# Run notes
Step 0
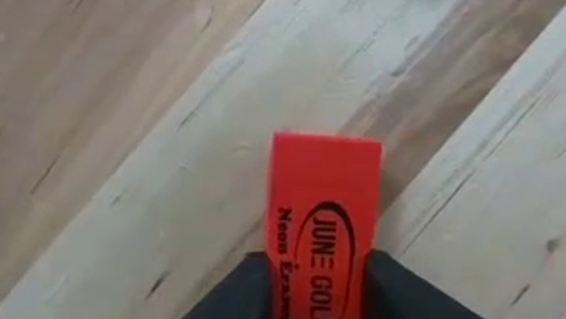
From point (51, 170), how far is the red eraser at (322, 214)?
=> roughly 1.9 in
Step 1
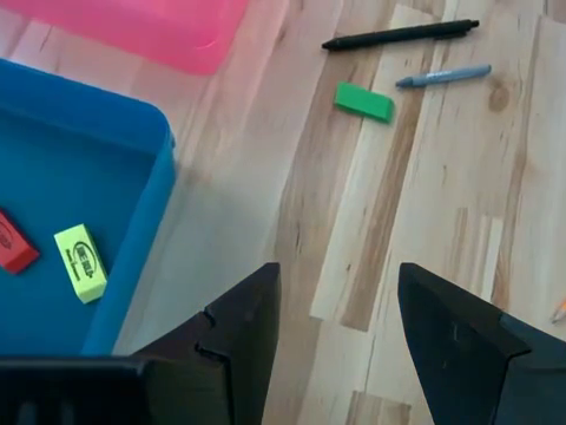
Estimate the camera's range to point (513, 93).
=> roughly 12.6 in
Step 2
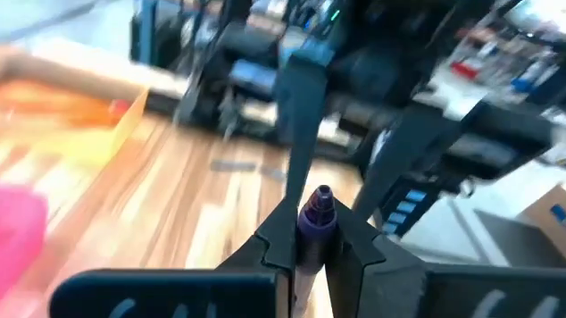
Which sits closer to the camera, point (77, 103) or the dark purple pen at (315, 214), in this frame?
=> the dark purple pen at (315, 214)
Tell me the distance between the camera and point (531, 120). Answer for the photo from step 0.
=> roughly 4.1 in
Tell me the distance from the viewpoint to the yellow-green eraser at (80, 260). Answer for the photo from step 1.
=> roughly 10.3 in
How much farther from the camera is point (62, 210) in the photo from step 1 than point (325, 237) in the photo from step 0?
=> 7.0 in
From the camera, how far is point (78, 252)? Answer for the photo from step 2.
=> roughly 13.6 in
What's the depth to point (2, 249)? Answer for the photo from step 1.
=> roughly 10.2 in
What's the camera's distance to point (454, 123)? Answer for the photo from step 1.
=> roughly 12.2 in
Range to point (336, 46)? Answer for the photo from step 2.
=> roughly 6.8 in
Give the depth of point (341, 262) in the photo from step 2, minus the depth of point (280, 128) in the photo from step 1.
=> -8.8 in
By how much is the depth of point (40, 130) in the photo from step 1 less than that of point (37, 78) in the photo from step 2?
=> 10.4 in
